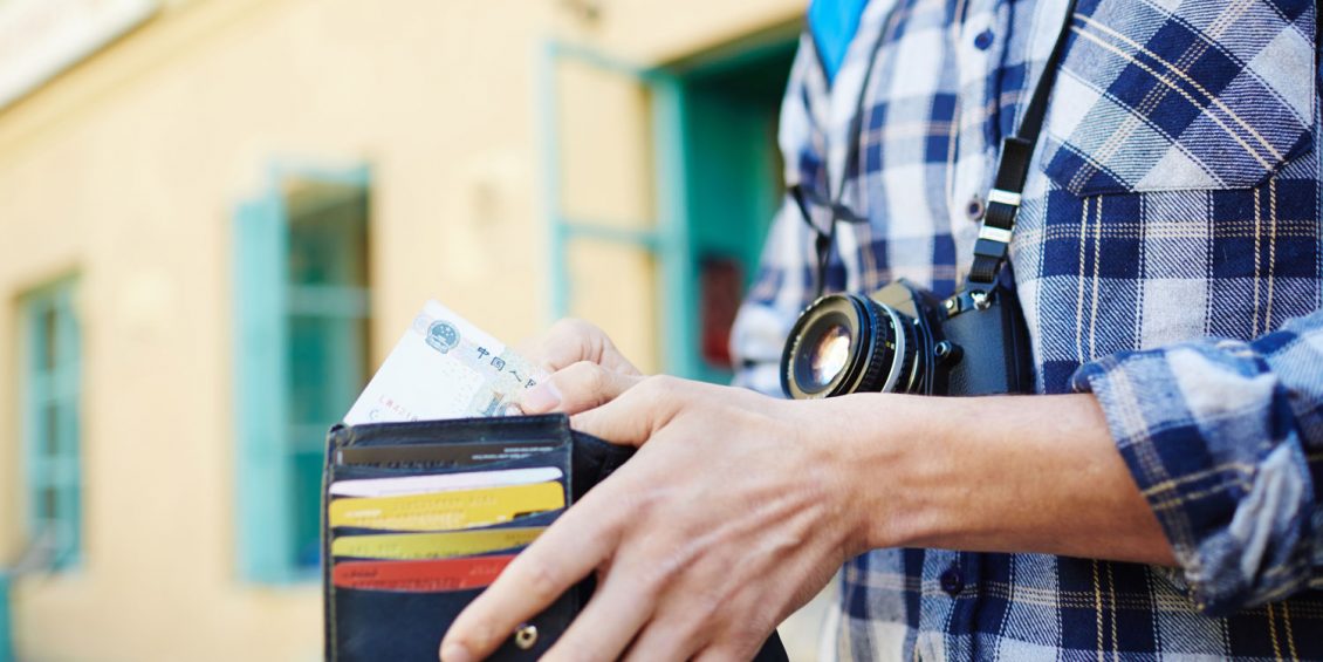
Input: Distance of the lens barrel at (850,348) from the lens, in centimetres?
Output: 66.4 cm
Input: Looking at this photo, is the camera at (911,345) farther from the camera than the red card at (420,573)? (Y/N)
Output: Y
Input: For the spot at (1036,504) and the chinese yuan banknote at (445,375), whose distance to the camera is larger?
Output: the chinese yuan banknote at (445,375)
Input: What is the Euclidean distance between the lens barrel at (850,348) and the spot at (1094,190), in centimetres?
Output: 12.1 cm
